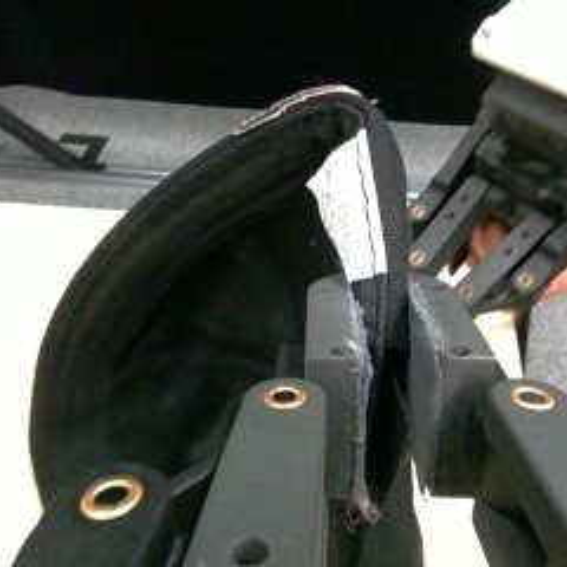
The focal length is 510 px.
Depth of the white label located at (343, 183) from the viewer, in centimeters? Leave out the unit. 10.3
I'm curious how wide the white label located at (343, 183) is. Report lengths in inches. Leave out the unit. 0.4
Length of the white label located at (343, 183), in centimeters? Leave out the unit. 2.7
